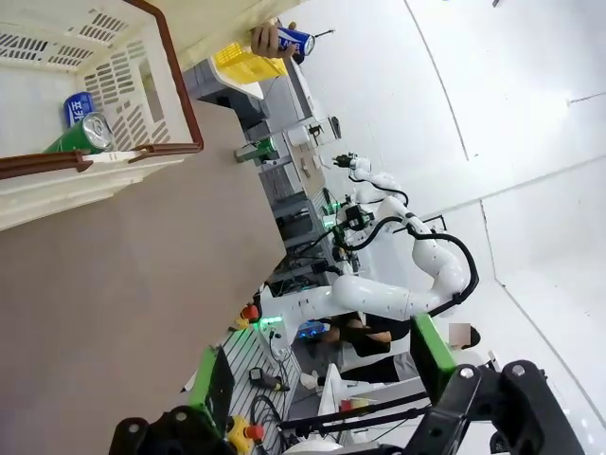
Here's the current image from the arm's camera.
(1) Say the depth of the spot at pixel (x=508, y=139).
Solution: 4.08 m
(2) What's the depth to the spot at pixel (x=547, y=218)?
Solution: 4.22 m
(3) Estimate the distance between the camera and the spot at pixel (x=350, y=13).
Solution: 4.04 m
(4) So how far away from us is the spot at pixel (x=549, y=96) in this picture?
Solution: 3.69 m
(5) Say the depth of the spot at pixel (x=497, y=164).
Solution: 4.23 m
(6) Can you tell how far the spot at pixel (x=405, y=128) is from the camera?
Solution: 4.40 m
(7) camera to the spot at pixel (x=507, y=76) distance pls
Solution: 3.79 m
